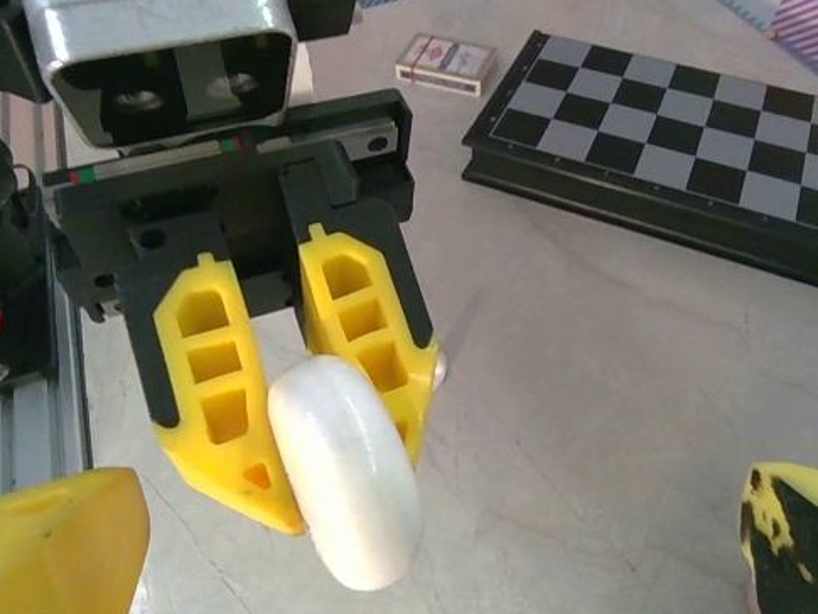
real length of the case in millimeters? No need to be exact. 47
